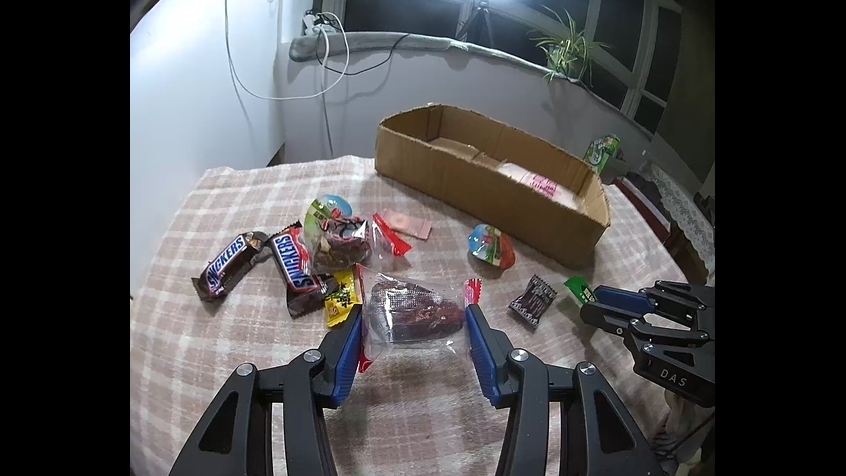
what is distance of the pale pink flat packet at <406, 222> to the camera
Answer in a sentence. The range from the camera to the pale pink flat packet at <406, 222> is 8.5 inches.
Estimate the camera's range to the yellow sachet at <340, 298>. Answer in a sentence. The yellow sachet at <340, 298> appears at a camera distance of 5.9 inches.
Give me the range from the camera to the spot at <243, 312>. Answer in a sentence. The spot at <243, 312> is at a depth of 5.2 inches.
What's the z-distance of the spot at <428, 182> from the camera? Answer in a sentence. Along the camera's viewing axis, the spot at <428, 182> is 9.5 inches out.
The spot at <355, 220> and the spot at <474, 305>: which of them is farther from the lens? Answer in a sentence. Of the spot at <355, 220> and the spot at <474, 305>, the one sitting further away is the spot at <355, 220>.
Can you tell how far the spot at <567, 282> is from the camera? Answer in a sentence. The photo places the spot at <567, 282> at a depth of 6.6 inches.
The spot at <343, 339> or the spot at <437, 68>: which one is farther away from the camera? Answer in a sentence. In this photo, of the spot at <343, 339> and the spot at <437, 68>, the more distant one is the spot at <437, 68>.
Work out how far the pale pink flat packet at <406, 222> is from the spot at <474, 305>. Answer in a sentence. The direct distance between the pale pink flat packet at <406, 222> and the spot at <474, 305> works out to 4.7 inches.
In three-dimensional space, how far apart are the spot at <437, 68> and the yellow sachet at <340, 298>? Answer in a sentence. The straight-line distance between the spot at <437, 68> and the yellow sachet at <340, 298> is 25.2 inches.
